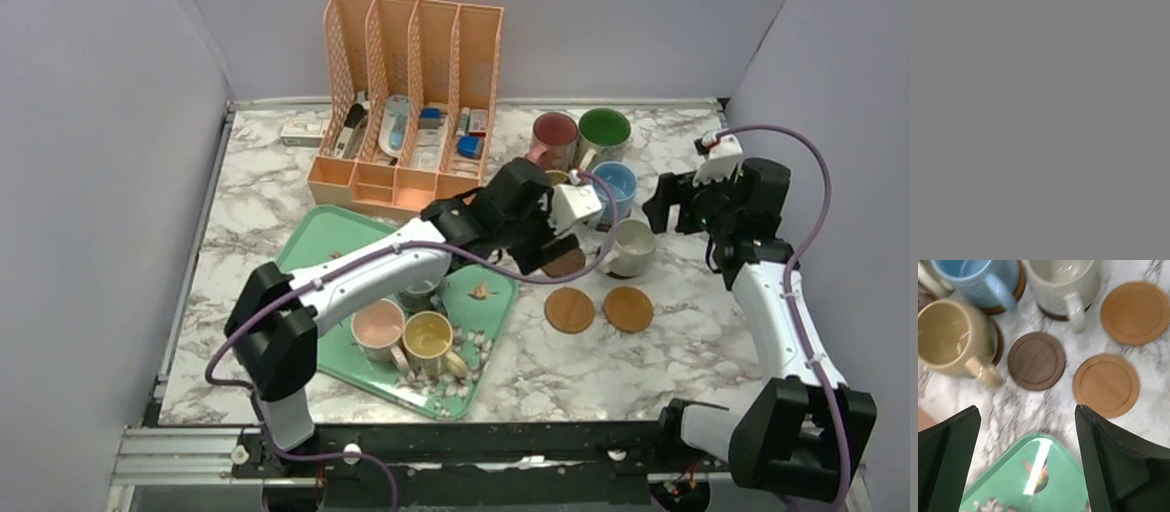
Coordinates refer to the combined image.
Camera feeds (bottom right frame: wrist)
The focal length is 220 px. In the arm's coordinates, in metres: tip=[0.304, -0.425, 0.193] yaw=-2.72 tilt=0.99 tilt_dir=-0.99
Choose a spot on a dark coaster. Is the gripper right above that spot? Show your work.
Dark coaster: pixel (1036, 361)
Where the gripper would land: (1059, 407)
Gap right in the image ≈ -0.031 m
Gap up in the image ≈ 0.068 m
Image right, in the arm's axes = (cos(yaw), sin(yaw)) = (cos(-2.72), sin(-2.72)) = (-0.912, -0.409)
Image up, in the arm's axes = (-sin(yaw), cos(yaw)) = (0.409, -0.912)
Move = gap right · image right + gap up · image up = -0.031 · (-0.912, -0.409) + 0.068 · (0.409, -0.912) = (0.056, -0.049) m
New position = tip + move = (0.304, -0.425) + (0.056, -0.049) = (0.360, -0.474) m
Distance to move = √(0.056² + (-0.049)²) = 0.074 m
Lined up (within 0.02 m)? 0.074 ≥ 0.02, so no
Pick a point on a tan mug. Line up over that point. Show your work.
Tan mug: pixel (950, 337)
Where the gripper would land: (1059, 407)
Gap right in the image ≈ -0.156 m
Gap up in the image ≈ 0.104 m
Image right, in the arm's axes = (cos(yaw), sin(yaw)) = (cos(-2.72), sin(-2.72)) = (-0.912, -0.409)
Image up, in the arm's axes = (-sin(yaw), cos(yaw)) = (0.409, -0.912)
Move = gap right · image right + gap up · image up = -0.156 · (-0.912, -0.409) + 0.104 · (0.409, -0.912) = (0.185, -0.031) m
New position = tip + move = (0.304, -0.425) + (0.185, -0.031) = (0.489, -0.456) m
Distance to move = √(0.185² + (-0.031)²) = 0.188 m
Lined up already (within 0.02 m)? 0.188 ≥ 0.02, so no
